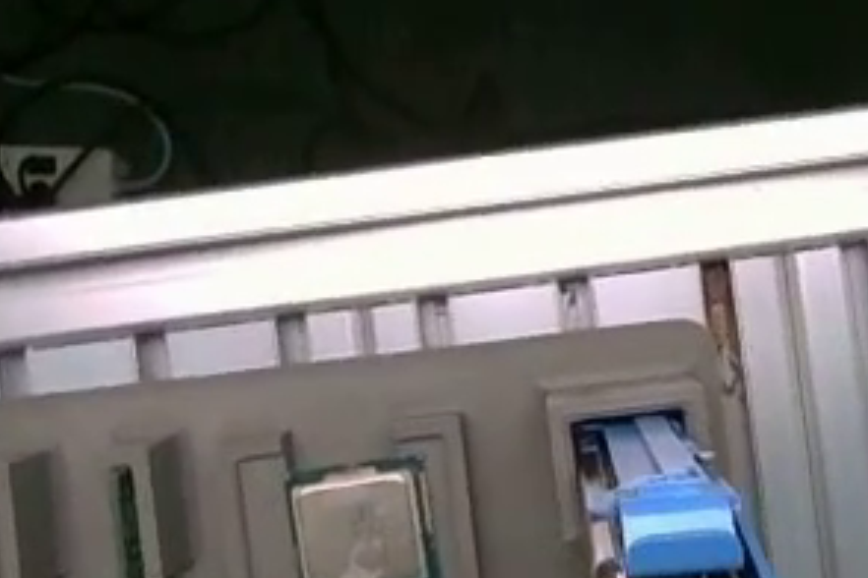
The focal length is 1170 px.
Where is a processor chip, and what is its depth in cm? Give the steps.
Pixel: (361, 538)
Edges: (298, 542), (424, 525)
Size in pixels = √((424 − 298)² + (542 − 525)²) = 127 px
Actual size ≈ 3.4 cm
Distance from the camera = focal length × actual size ÷ size in pixels = 1170 × 3.4 ÷ 127 = 31.3 cm
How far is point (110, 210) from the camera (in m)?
0.327
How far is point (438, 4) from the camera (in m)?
1.171
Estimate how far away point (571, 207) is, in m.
0.330
